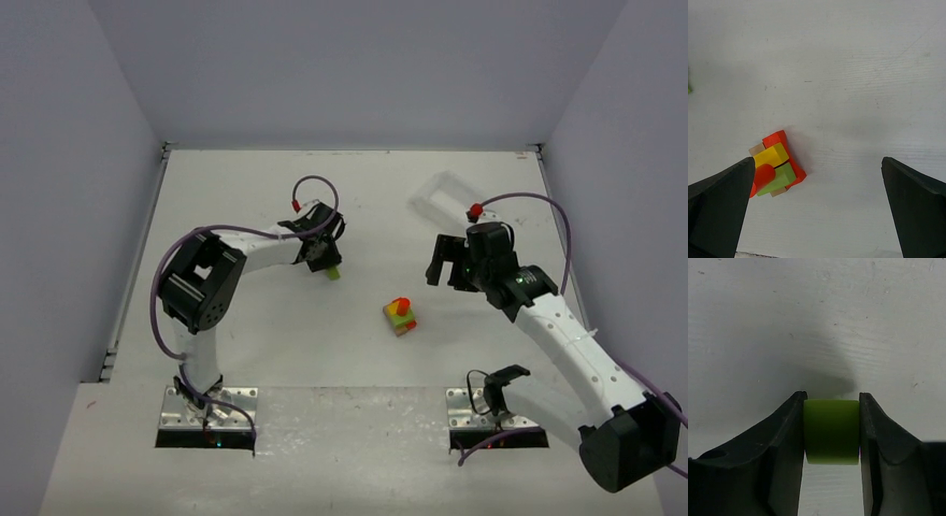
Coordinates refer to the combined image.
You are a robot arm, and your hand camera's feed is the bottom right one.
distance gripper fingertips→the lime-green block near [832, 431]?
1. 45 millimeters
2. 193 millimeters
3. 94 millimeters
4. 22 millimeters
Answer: 4
